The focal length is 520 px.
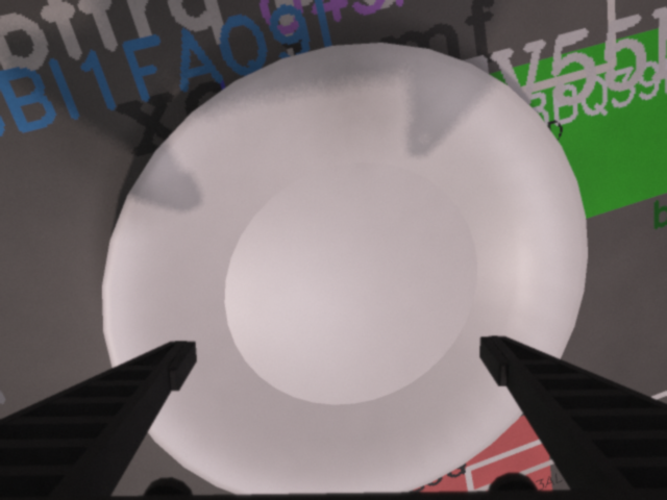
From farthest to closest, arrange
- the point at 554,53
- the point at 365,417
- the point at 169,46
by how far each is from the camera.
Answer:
the point at 365,417 → the point at 554,53 → the point at 169,46

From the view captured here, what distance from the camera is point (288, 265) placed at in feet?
0.62

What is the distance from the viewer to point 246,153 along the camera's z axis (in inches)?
6.45

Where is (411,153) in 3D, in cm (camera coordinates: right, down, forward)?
(2.7, -3.4, 18.2)

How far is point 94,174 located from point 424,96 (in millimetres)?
110

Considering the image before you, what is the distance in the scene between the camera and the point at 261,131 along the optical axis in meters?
0.16

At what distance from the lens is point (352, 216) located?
0.616ft

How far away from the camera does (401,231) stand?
19.4cm

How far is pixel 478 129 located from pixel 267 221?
80mm

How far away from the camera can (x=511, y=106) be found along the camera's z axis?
173 millimetres

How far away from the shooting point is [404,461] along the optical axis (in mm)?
216

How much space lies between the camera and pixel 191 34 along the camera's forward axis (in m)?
0.16

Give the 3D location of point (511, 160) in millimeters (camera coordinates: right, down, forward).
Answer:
(63, -32, 184)

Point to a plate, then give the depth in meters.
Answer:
(346, 269), 0.194 meters

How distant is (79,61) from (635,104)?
202 mm

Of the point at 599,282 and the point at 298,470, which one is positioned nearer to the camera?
the point at 298,470

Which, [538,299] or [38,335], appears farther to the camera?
[538,299]
